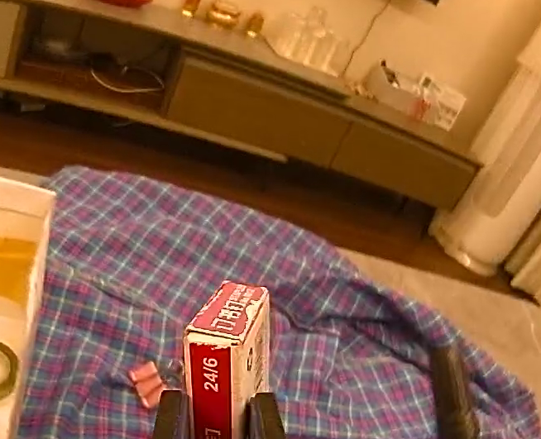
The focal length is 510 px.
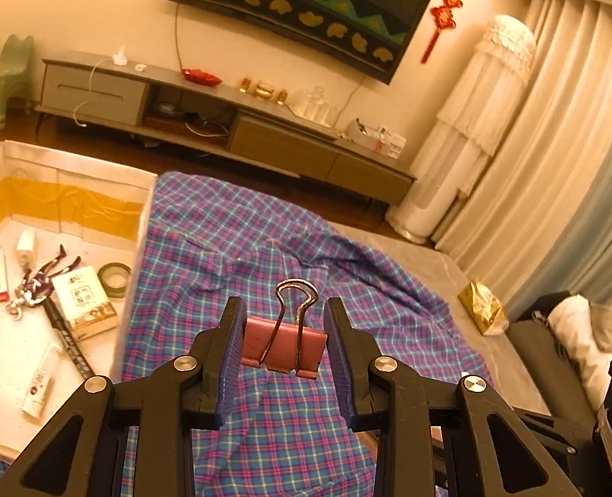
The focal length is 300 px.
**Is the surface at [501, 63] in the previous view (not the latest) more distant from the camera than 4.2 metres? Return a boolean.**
false

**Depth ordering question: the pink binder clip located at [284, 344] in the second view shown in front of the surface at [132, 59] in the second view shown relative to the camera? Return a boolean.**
true

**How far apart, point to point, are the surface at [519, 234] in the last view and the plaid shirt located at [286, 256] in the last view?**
About 1.78 metres apart.

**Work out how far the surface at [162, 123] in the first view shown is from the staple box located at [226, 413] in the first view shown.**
They're about 1.47 metres apart.

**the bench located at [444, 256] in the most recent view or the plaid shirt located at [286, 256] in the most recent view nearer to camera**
The plaid shirt is the nearer one.

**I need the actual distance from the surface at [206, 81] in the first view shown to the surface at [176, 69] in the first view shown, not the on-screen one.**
My estimate is 0.09 metres.

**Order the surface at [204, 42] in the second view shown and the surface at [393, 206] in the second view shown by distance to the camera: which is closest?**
Pretty sure it's the surface at [204, 42] in the second view shown.

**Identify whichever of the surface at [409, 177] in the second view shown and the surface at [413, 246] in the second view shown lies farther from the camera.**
Looks like the surface at [409, 177] in the second view shown.

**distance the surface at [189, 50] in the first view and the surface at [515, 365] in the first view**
Approximately 1.19 metres.

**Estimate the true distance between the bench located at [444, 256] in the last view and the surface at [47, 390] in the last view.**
Estimated: 0.94 metres.

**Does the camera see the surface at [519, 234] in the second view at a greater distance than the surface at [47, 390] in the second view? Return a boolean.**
true

